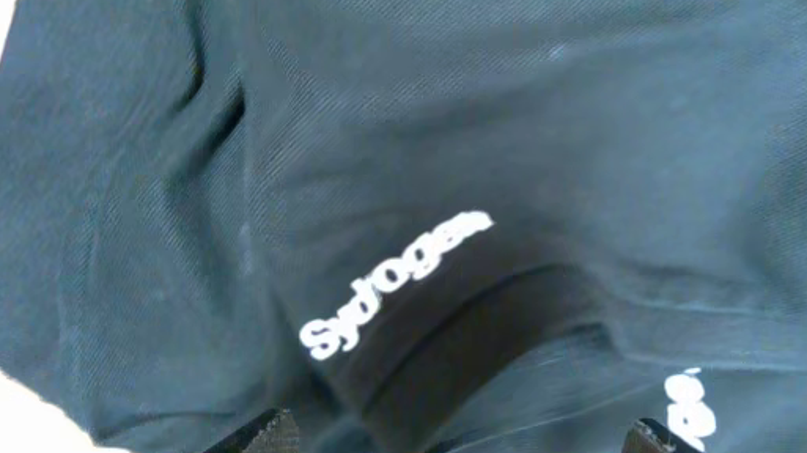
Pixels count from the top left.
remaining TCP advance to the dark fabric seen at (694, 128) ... 7cm
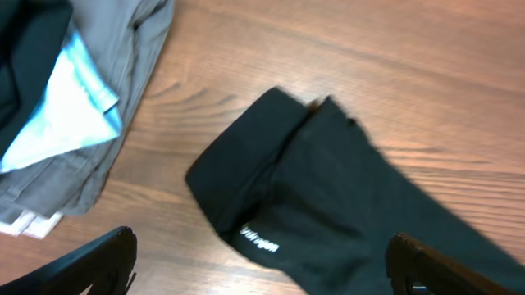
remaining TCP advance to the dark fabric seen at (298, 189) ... 18cm
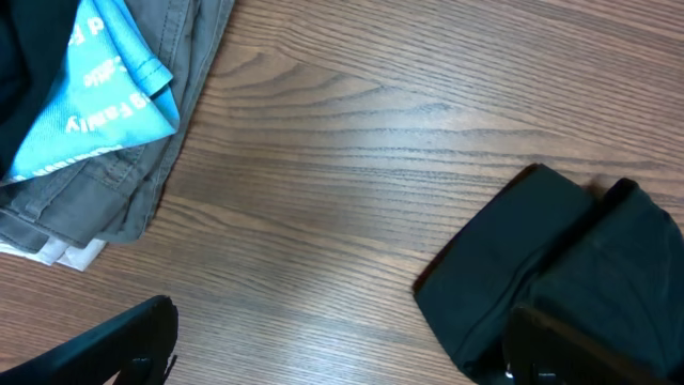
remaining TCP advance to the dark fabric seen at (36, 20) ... 11cm
